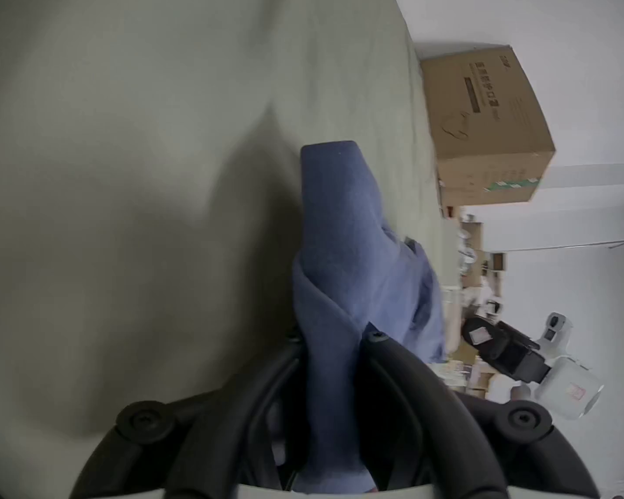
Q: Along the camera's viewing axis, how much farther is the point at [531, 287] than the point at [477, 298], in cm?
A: 55.3 centimetres
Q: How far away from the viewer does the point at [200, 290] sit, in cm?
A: 9.8 centimetres
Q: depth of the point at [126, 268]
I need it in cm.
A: 7.2 centimetres
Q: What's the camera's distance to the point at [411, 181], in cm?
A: 43.3 centimetres
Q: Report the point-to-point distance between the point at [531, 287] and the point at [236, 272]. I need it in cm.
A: 347.3 centimetres
